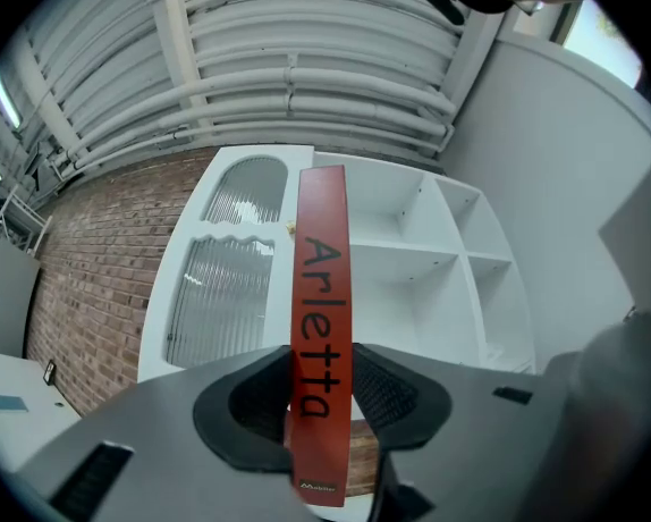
(1) For this image, determine the depth of the spot at (396, 326). Answer in a sentence.
Solution: I'd estimate 51.9 centimeters.
(2) What's the range from the camera to the spot at (176, 249)? Tell me briefly.
Solution: About 28.3 centimeters.
(3) Estimate the distance between the camera and the spot at (438, 294). Answer in a sentence.
Solution: I'd say 44.5 centimeters.
(4) Compared with the spot at (420, 294), is the spot at (310, 276) closer to the camera? Answer yes or no.
Solution: Yes
(5) Tell me the distance from the camera to the spot at (183, 343). Tell me briefly.
Solution: 22.1 centimeters, roughly.
(6) What's the 3D distance the spot at (420, 294) to the spot at (183, 343)? Tell me briefly.
Solution: Looks like 64.2 centimeters.
(7) Need depth of the spot at (349, 209) from the camera. Answer in a sentence.
Solution: The spot at (349, 209) sits about 68.4 centimeters away.
